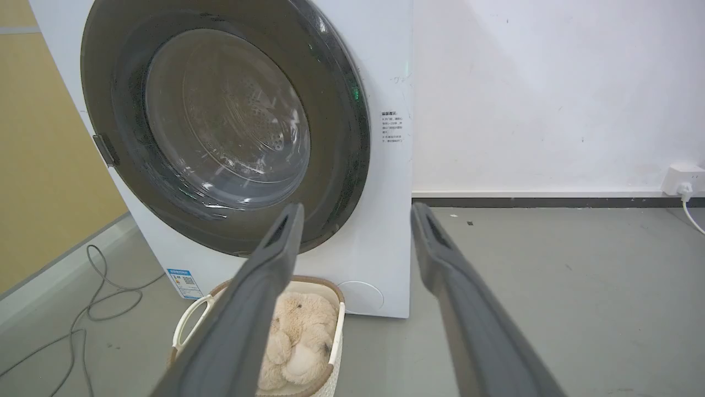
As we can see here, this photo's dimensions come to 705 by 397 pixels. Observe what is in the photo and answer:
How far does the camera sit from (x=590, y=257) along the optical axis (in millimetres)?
760

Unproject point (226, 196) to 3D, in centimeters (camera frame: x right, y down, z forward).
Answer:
(-25.9, -0.1, 55.5)

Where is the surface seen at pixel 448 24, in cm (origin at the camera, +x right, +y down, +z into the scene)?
(28.2, -50.0, 76.6)

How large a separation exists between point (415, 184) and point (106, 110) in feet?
2.928

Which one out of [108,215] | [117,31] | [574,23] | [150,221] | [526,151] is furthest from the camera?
[108,215]

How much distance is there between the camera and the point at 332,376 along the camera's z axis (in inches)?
17.58

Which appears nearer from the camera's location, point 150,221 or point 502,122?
point 150,221

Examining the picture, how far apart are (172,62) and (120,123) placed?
14.5 centimetres

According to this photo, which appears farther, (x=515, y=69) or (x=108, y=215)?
(x=108, y=215)

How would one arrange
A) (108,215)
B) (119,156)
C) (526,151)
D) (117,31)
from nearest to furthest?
(117,31), (119,156), (526,151), (108,215)

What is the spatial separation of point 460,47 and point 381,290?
72.7 cm

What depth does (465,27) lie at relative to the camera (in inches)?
30.04

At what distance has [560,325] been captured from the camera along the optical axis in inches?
23.61

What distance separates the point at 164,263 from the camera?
0.674 m

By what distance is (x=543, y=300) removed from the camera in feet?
2.167

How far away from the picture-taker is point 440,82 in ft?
2.768

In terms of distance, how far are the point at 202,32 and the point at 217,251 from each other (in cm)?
40.3

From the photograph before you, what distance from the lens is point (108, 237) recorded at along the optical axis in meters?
1.065

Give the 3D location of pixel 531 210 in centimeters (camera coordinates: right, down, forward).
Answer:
(66.8, 4.9, 98.8)

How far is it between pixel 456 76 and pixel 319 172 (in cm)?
63.2

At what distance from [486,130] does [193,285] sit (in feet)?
3.258

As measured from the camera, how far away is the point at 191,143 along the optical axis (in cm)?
55.0

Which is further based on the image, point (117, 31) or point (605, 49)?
point (605, 49)
